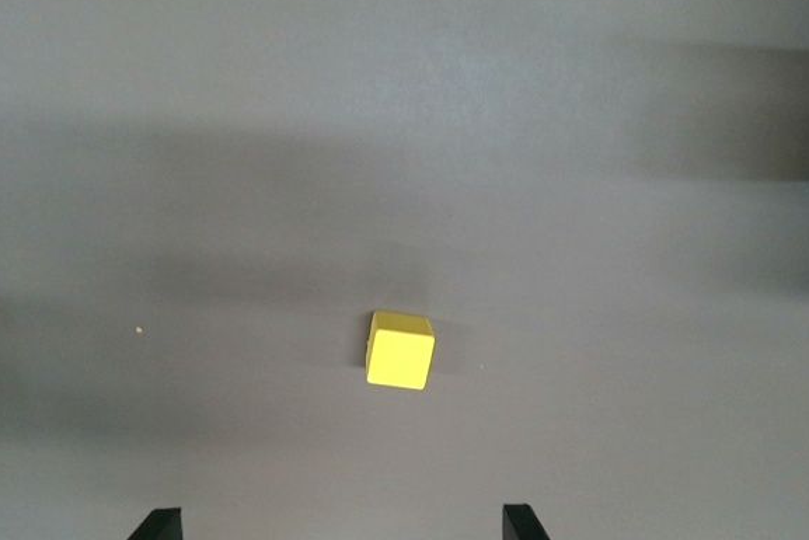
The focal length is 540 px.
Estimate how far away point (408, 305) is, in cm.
48.5
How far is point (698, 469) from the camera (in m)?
0.557
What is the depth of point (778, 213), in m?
0.465
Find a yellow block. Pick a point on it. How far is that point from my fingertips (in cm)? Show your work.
Where the fingertips would meet: at (343, 515), depth ≈ 16.4 cm
Yellow block: at (401, 340), depth ≈ 44.4 cm
Ahead = object depth - fingertip depth = 44.4 - 16.4 = 28.0 cm
Right of the fingertips ≈ 2.9 cm
Down from the fingertips ≈ -4.2 cm
Total distance = sqrt(ahead^2 + right^2 + down^2) = sqrt(28.0^2 + 2.9^2 + (-4.2)^2) = 28.5 cm
